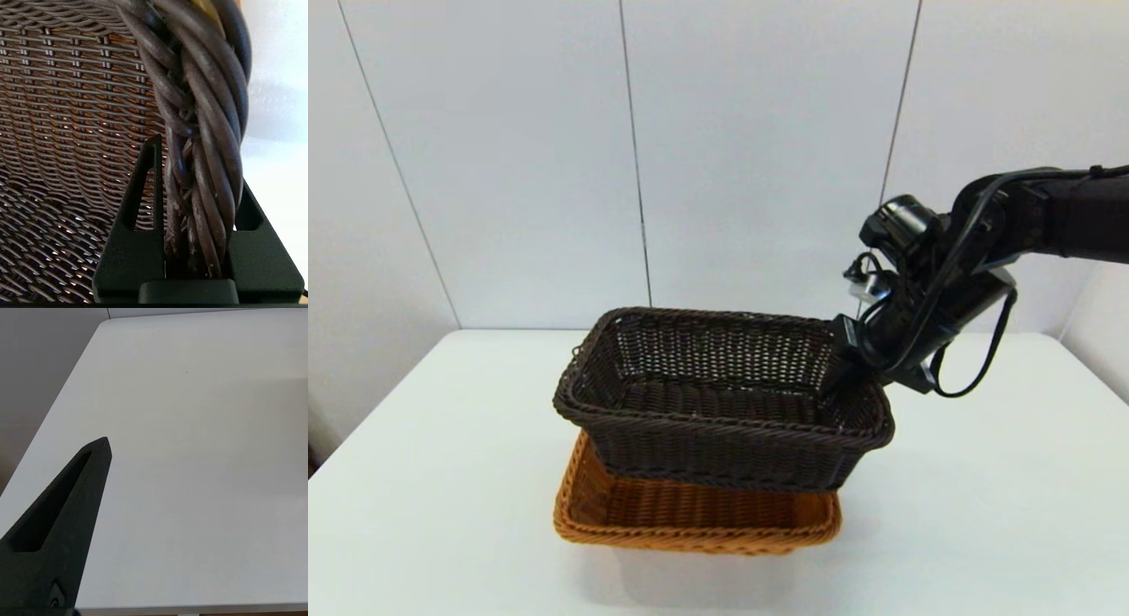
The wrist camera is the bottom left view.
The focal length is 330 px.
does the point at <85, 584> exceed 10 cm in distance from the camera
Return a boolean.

true

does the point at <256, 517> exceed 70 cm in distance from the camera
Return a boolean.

false

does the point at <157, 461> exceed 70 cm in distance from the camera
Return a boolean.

false

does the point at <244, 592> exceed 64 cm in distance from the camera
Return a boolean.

false

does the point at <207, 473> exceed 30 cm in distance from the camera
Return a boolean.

true

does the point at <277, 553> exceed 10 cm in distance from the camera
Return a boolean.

true

